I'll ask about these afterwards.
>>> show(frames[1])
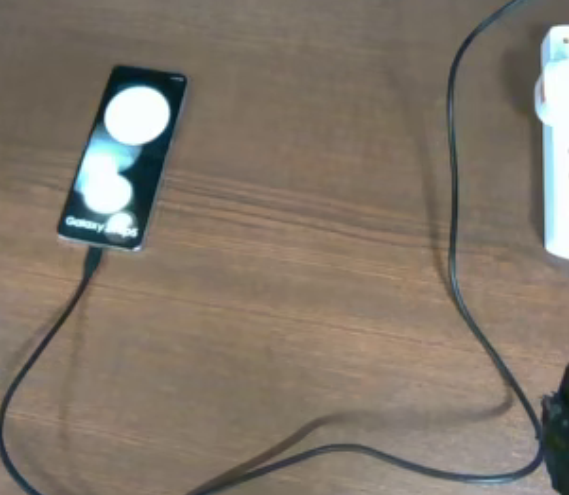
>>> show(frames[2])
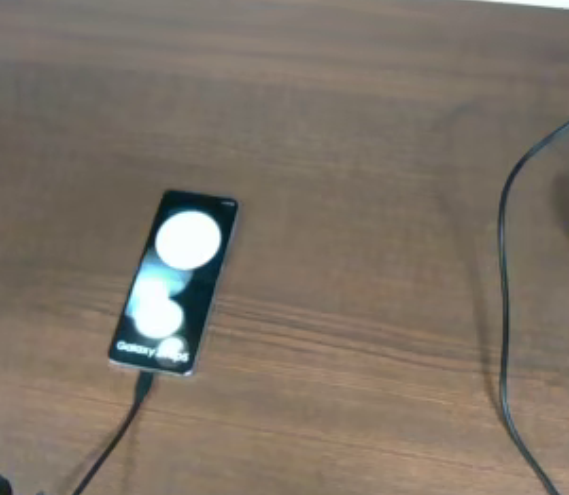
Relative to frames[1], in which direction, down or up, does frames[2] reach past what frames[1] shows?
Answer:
up
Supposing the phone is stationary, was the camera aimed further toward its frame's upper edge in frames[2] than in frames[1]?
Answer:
yes
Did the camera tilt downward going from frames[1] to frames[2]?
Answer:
no
